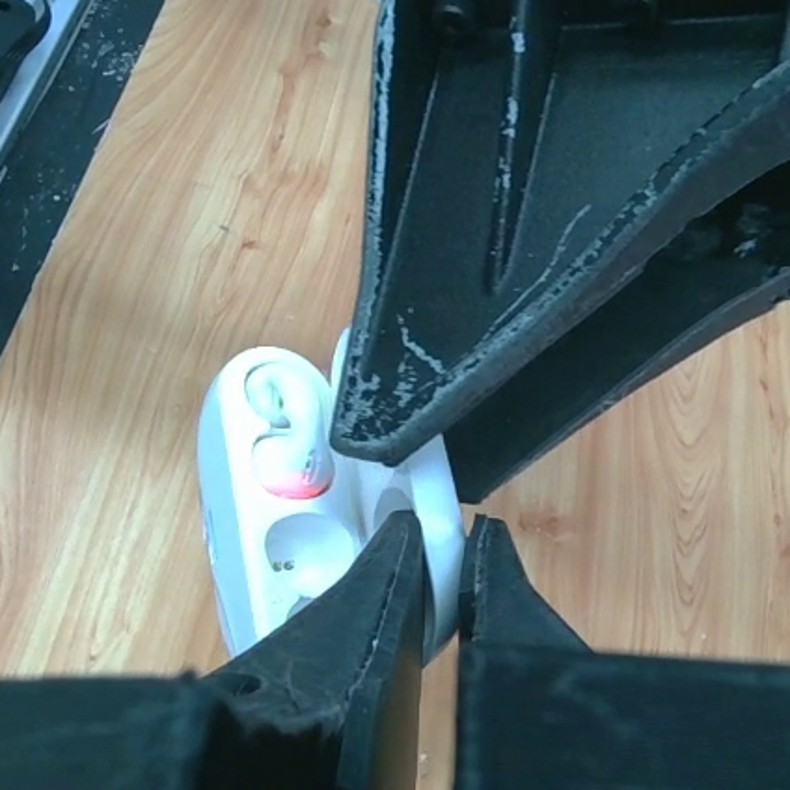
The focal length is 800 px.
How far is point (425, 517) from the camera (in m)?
0.134
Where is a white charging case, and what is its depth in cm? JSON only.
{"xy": [286, 544], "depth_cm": 14.5}
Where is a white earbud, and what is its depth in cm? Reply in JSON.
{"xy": [291, 455], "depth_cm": 14.7}
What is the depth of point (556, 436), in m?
0.156
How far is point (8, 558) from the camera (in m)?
0.341
